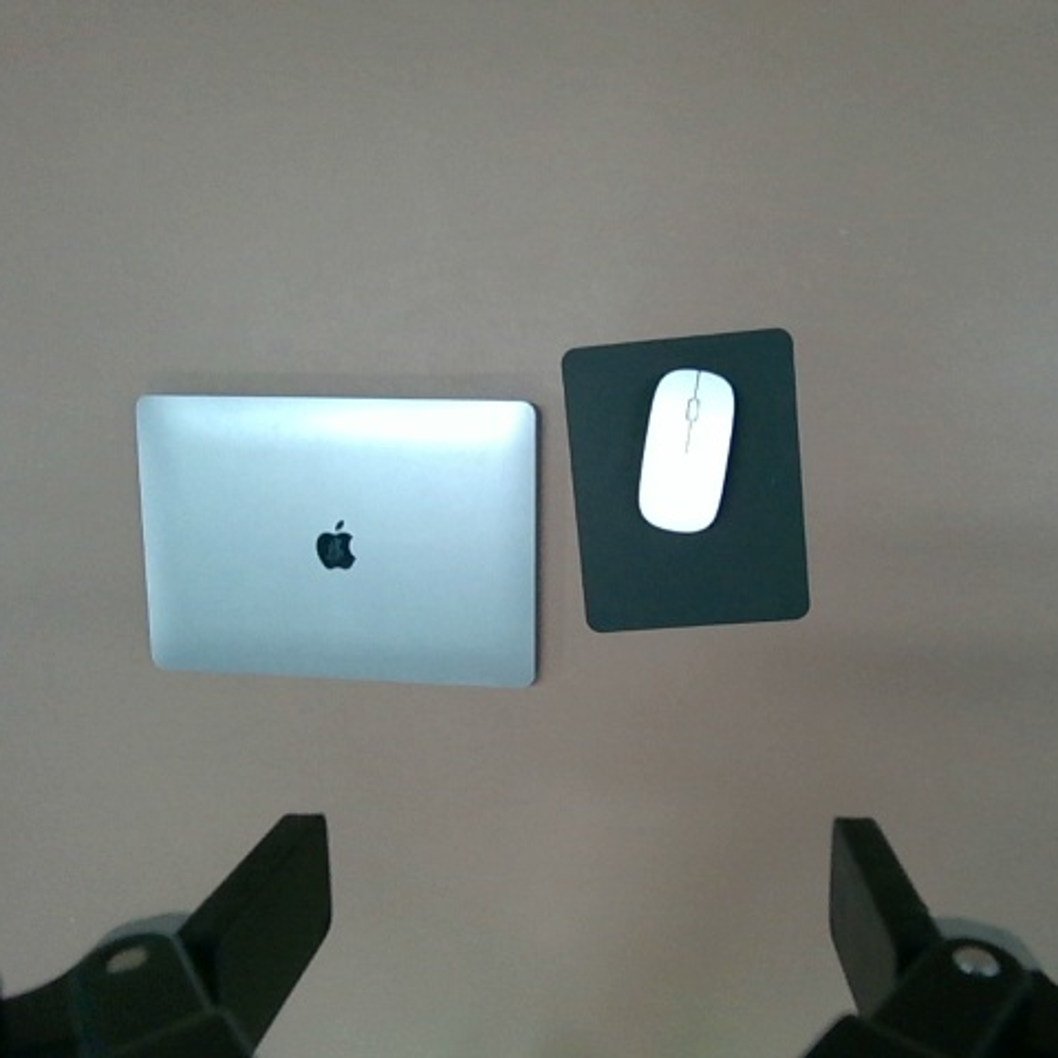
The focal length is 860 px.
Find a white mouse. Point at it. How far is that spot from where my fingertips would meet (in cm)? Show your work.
Where the fingertips would meet: pixel (579, 861), depth: about 16.4 cm
White mouse: pixel (693, 408), depth: about 58.8 cm
Ahead = object depth - fingertip depth = 58.8 - 16.4 = 42.4 cm
Right of the fingertips: about 5.2 cm
Down from the fingertips: about -15.1 cm
Total distance = sqrt(ahead^2 + right^2 + down^2) = sqrt(42.4^2 + 5.2^2 + (-15.1)^2) = 45.3 cm
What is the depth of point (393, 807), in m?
0.671
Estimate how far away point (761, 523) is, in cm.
61.7
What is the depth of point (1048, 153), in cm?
56.7
